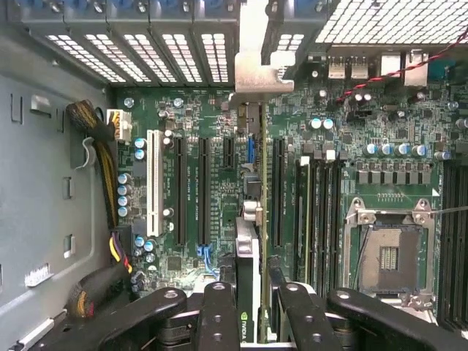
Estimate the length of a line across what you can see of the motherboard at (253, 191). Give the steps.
Actual size ≈ 27.1 cm
Edge pixels: (119, 190), (442, 194)
Size in pixels = √((442 − 119)² + (194 − 190)²) = 323 px
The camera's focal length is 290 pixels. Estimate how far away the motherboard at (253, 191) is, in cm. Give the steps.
Depth = focal length × actual size / size in pixels = 290 × 27.1 / 323 = 24.3 cm
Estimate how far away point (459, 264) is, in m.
0.241
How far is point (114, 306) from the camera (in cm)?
20.1
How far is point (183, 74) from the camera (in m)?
0.210
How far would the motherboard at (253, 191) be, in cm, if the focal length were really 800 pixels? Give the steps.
Depth = focal length × actual size / size in pixels = 800 × 27.1 / 323 = 67.1 cm
